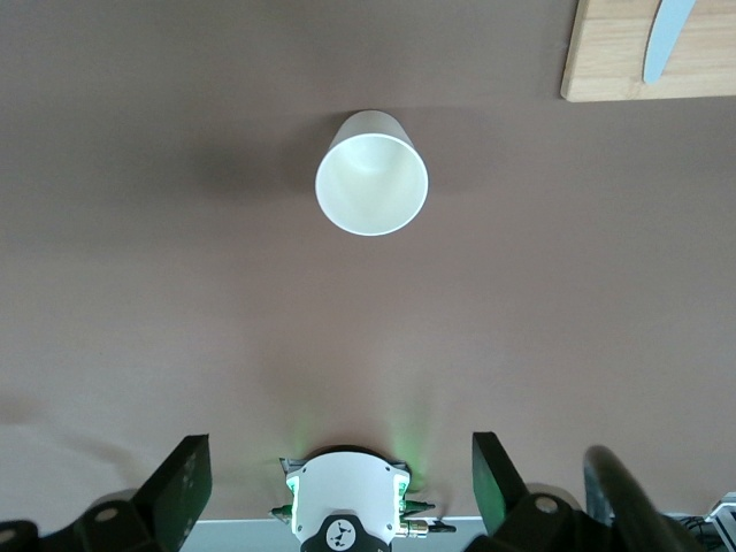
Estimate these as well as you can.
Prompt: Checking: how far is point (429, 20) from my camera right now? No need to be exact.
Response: 31 cm.

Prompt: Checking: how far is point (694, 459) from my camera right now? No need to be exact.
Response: 66 cm.

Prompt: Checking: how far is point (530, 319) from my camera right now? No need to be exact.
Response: 49 cm.

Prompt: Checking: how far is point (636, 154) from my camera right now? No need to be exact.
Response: 37 cm.

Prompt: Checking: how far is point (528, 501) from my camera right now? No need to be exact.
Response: 11 cm.

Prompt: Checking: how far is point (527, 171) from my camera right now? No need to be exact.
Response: 38 cm.

